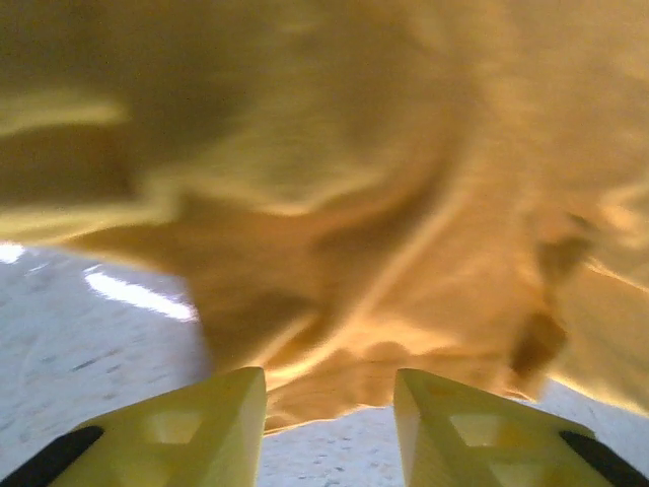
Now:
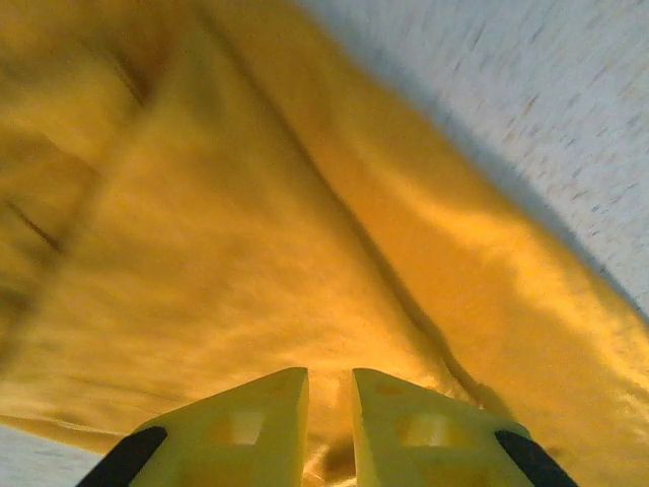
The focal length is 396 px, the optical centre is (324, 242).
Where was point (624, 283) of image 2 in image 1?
out of view
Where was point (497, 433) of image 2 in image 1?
on the gripper
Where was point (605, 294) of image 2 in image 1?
out of view
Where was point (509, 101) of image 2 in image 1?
out of view
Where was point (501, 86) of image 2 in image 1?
out of view
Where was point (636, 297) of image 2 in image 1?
out of view
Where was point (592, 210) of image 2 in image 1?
out of view
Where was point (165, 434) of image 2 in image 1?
on the gripper
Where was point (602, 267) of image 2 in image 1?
out of view
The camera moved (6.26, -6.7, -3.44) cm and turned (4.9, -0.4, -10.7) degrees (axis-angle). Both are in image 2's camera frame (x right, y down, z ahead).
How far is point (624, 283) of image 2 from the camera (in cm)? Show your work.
Same point in image 1: out of view, so can't triangulate
Depth by eye ≈ 22.5 cm
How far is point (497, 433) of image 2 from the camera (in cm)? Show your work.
Same point in image 1: it moves with the camera, so can't triangulate
Depth by eye ≈ 6.2 cm
